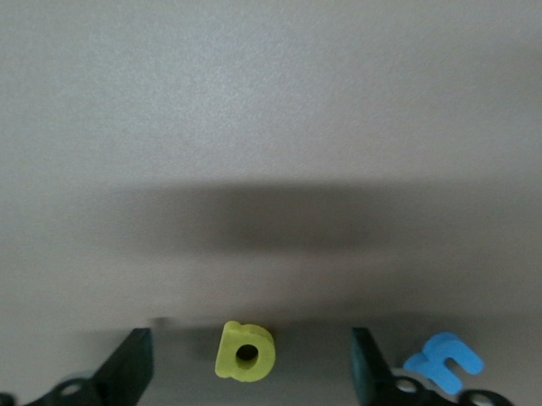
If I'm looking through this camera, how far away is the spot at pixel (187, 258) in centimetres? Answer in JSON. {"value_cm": 15.5}
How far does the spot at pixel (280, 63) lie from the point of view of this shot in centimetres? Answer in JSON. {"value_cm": 14.5}
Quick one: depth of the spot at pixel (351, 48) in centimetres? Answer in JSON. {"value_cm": 14.5}
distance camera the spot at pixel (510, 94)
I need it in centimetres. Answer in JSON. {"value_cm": 14.9}
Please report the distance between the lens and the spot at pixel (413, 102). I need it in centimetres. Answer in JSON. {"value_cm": 14.9}
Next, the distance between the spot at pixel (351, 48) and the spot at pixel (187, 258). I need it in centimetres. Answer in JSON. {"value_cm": 11.2}
